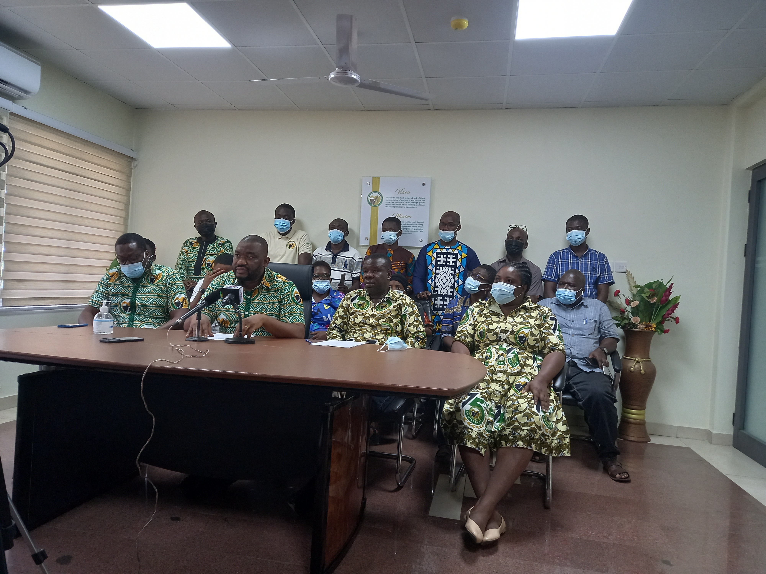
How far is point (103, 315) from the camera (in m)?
2.277
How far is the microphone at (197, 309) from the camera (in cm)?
203.9
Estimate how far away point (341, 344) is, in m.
2.320
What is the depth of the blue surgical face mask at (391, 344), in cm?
220.7
